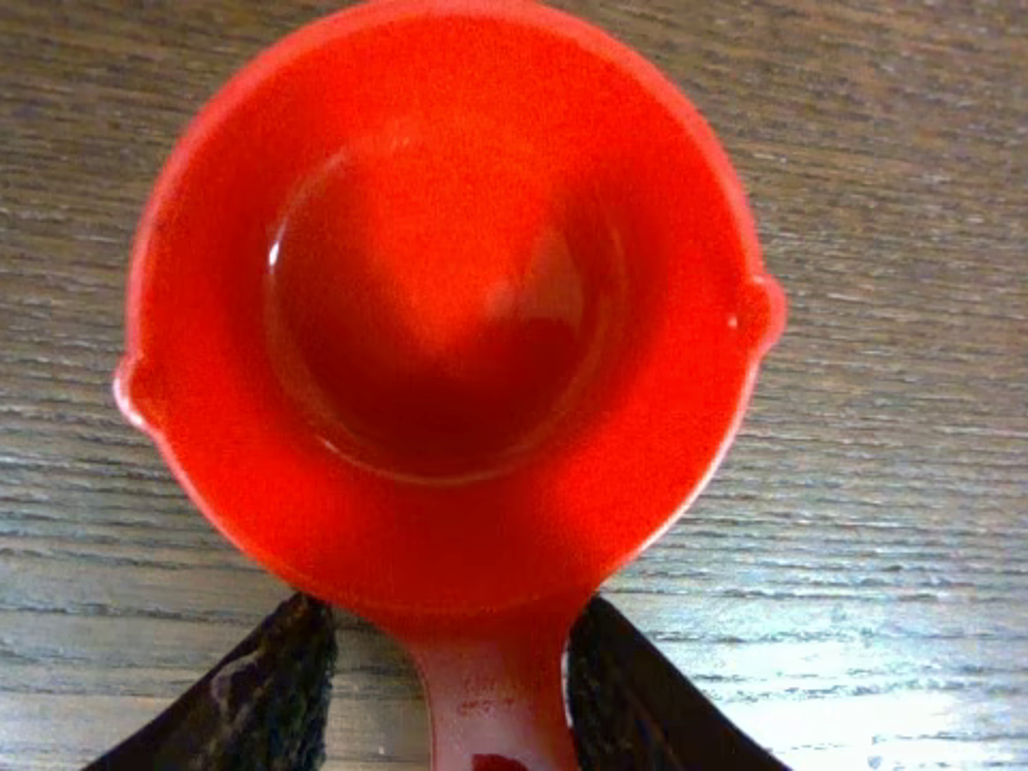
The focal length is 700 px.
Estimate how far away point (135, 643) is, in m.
0.10
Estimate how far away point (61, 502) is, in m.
0.09
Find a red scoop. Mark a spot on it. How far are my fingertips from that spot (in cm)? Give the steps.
Where the fingertips would meet: at (456, 632), depth: about 9.5 cm
Red scoop: at (459, 303), depth: about 9.0 cm
Ahead = object depth - fingertip depth = 9.0 - 9.5 = -0.5 cm
Right of the fingertips: about 0.0 cm
Down from the fingertips: about -4.5 cm
Straight-line distance = sqrt(ahead^2 + right^2 + down^2) = sqrt((-0.5)^2 + 0.0^2 + (-4.5)^2) = 4.5 cm
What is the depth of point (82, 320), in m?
0.09
